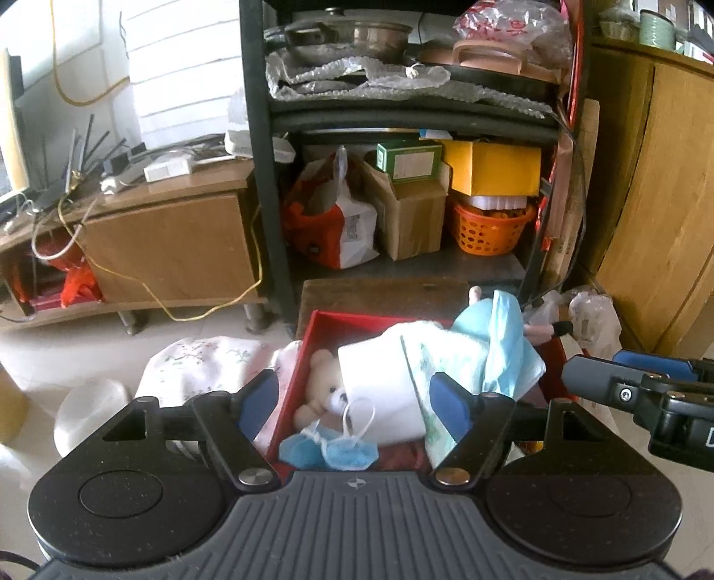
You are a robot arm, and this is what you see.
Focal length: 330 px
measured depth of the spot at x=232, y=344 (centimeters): 40.7
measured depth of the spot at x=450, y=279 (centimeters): 52.9
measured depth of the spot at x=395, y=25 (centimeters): 40.6
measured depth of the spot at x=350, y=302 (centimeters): 49.3
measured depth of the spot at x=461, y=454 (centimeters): 6.6
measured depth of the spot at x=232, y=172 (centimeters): 54.3
